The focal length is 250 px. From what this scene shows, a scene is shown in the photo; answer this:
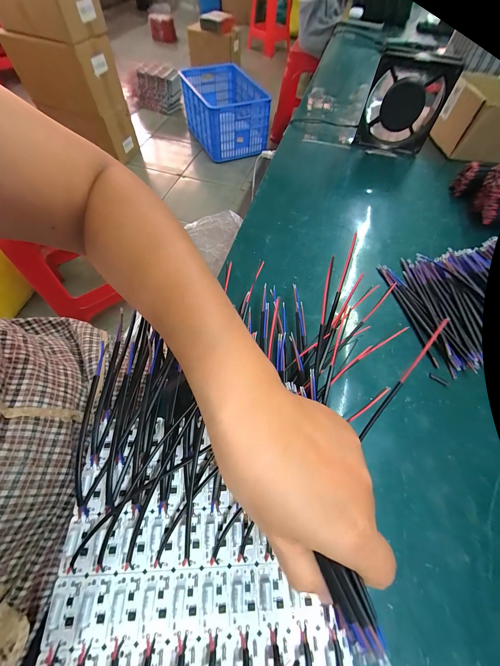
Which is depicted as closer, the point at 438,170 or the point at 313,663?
the point at 313,663

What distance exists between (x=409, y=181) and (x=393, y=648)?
22.43 inches

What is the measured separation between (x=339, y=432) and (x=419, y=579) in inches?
5.77

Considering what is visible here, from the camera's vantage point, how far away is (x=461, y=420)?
0.795ft

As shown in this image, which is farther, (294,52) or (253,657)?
(294,52)

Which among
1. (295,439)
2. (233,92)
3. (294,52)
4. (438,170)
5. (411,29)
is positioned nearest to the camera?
(295,439)

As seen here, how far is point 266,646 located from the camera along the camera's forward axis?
0.538 ft

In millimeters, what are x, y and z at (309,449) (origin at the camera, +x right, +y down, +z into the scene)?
(31, 61, 132)

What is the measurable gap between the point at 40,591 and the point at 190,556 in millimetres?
185

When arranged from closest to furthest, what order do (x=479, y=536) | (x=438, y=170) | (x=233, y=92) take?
(x=479, y=536), (x=438, y=170), (x=233, y=92)

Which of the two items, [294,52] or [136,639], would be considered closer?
[136,639]

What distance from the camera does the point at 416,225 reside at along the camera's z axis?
14.75 inches

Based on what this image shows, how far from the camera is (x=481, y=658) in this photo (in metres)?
0.168

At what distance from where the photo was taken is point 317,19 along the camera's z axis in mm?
1418

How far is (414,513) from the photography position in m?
0.204

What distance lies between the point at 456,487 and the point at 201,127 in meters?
2.224

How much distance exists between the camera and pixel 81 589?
17.2 centimetres

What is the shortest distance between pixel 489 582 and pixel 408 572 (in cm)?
6.1

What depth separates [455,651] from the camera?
0.554 feet

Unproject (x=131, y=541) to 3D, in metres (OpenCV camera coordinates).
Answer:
(-0.085, 0.150, 0.181)

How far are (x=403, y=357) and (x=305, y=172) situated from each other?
34.3 cm

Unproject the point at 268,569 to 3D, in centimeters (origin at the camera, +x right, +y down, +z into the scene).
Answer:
(1.3, 17.2, 18.2)

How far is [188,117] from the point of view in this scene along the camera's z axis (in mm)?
1846
